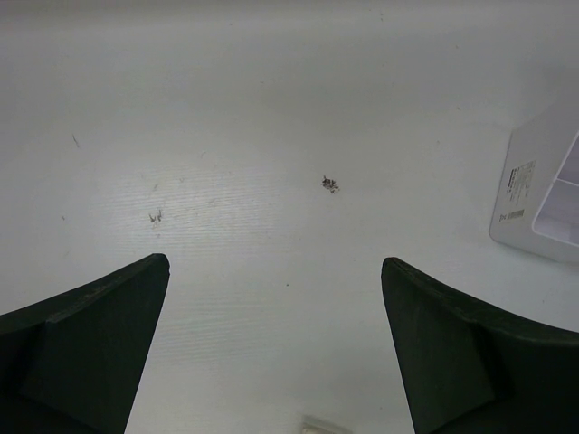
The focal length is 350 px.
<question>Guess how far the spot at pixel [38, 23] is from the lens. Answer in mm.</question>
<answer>About 429 millimeters.</answer>
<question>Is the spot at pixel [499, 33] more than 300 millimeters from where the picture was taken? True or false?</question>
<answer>True.</answer>
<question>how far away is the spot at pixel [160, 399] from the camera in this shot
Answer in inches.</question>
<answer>About 14.2 inches.</answer>
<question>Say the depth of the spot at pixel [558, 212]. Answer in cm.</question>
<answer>About 38.2 centimeters.</answer>
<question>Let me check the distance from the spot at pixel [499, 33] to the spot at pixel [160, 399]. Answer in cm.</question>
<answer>About 58.8 centimeters.</answer>
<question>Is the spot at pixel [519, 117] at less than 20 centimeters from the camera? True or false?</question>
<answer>False.</answer>
